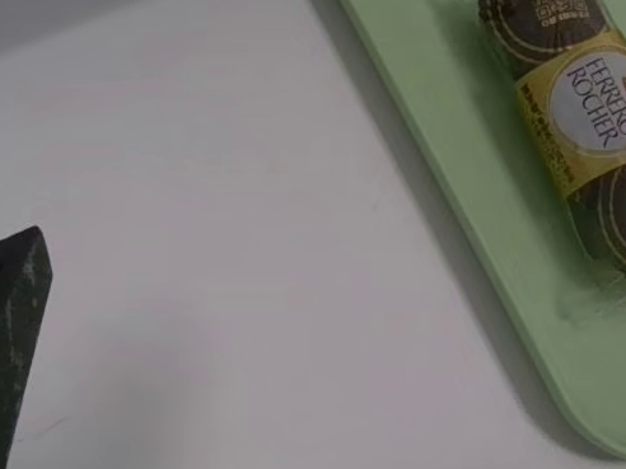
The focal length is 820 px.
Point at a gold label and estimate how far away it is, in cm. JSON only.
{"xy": [597, 120], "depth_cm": 25.9}
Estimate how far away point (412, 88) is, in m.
0.292
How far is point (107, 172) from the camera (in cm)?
27.8
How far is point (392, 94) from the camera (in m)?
0.288
